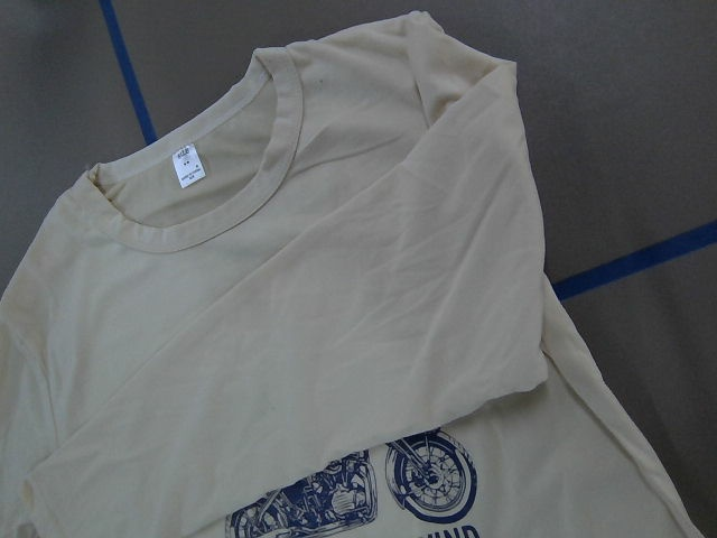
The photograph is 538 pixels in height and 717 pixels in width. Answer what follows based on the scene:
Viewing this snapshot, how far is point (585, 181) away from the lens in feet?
0.882

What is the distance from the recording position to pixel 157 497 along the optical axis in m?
0.355

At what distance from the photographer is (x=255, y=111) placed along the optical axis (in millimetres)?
340

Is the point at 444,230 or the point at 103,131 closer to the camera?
the point at 444,230

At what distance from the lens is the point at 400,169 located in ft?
0.983

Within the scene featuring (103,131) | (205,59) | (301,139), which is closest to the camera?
(301,139)

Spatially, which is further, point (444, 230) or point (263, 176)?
point (263, 176)

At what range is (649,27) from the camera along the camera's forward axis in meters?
0.261

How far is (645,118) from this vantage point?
26.0 cm

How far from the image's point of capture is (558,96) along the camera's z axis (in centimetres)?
27.5

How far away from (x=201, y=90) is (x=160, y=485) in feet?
0.894

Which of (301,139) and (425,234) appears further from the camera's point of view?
(301,139)

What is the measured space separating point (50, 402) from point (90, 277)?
0.342 feet

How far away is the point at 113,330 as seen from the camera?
0.378 metres

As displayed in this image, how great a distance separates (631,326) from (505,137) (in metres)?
0.114

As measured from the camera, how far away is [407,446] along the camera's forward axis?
300 mm

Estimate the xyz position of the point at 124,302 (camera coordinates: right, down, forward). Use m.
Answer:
(-0.170, 0.025, 0.374)

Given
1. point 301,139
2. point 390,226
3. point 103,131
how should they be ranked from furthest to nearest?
point 103,131 → point 301,139 → point 390,226

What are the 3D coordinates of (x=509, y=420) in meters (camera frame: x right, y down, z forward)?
(0.080, 0.082, 0.278)

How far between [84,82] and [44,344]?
20.4 cm

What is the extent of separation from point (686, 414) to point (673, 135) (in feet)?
0.449

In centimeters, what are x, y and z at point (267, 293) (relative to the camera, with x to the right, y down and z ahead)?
(-5.9, 1.6, 33.1)

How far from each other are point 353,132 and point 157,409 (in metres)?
0.231
